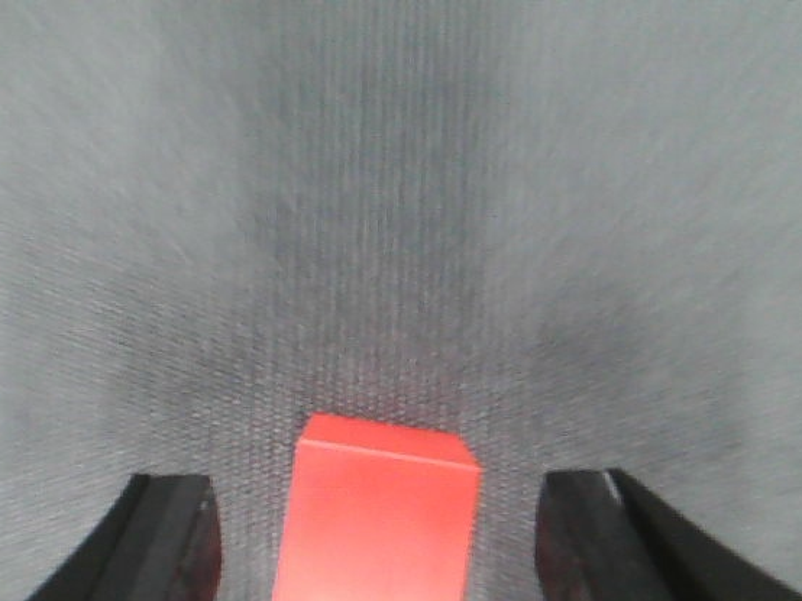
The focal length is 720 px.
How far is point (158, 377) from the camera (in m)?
0.147
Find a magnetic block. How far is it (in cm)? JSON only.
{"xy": [381, 506], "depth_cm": 13.5}
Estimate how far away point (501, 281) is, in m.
0.147
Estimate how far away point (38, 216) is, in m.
0.145
